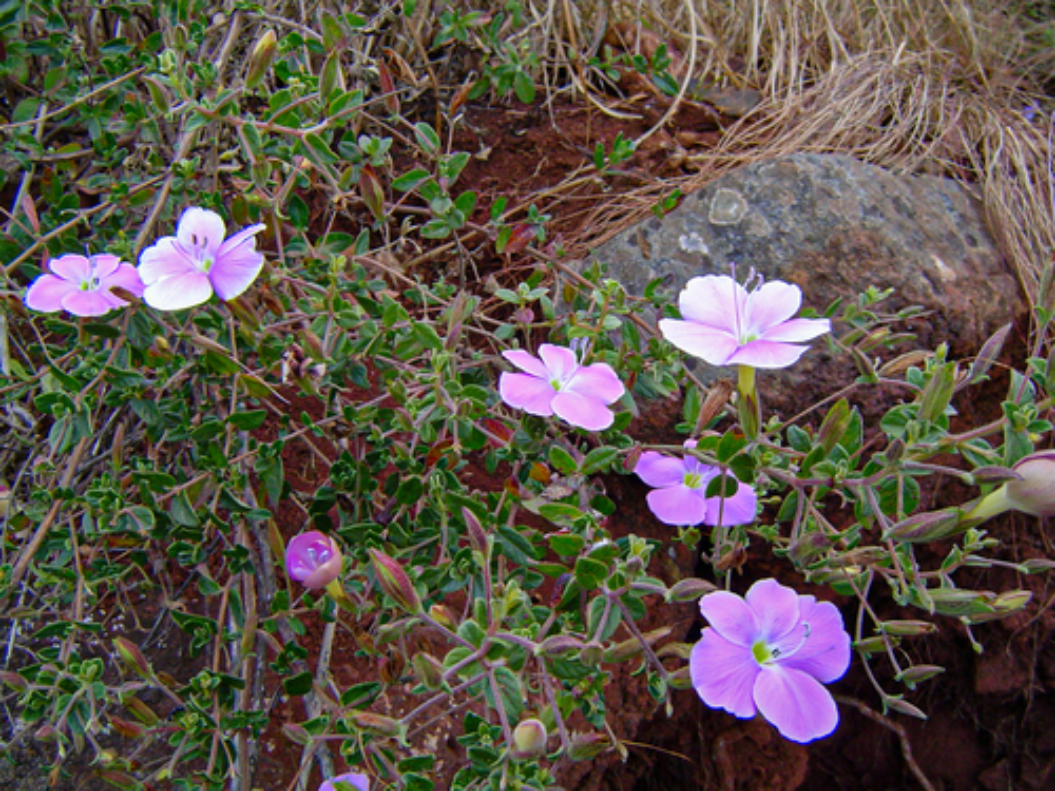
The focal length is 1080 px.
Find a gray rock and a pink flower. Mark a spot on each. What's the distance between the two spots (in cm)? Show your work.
Gray rock: at (830, 252), depth: about 31.0 cm
Pink flower: at (741, 323), depth: about 20.9 cm
Offset across the image: about 5.3 cm
Depth offset = 31.0 - 20.9 = 10.1 cm
Straight-line distance = sqrt(offset across the image^2 + depth offset^2) = sqrt(5.3^2 + 10.1^2) = 11.4 cm
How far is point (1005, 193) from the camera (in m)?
0.350
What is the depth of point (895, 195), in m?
0.329
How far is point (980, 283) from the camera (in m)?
0.323
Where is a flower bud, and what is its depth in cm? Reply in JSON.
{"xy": [927, 526], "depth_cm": 19.6}
